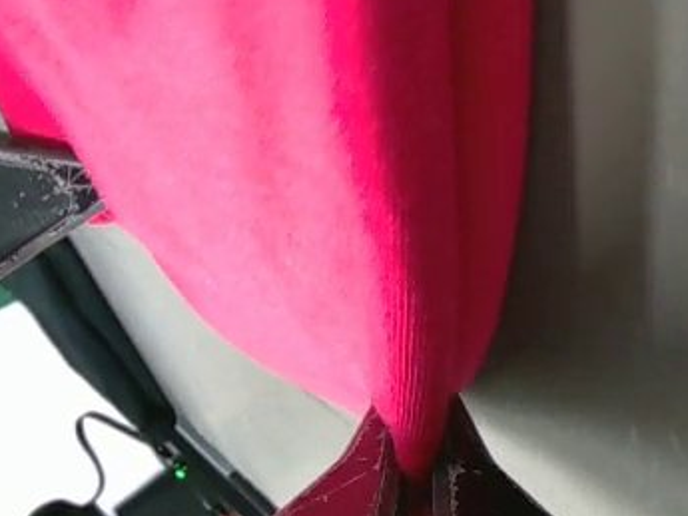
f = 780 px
- pink fabric (x, y): (266, 80)
